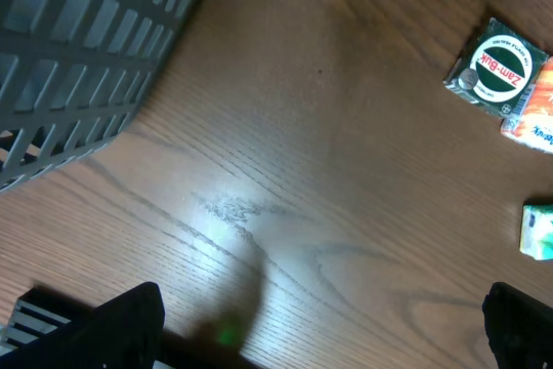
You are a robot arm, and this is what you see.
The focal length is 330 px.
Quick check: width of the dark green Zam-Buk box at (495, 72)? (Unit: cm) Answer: about 6.9 centimeters
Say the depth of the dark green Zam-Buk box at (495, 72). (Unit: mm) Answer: about 288 millimeters
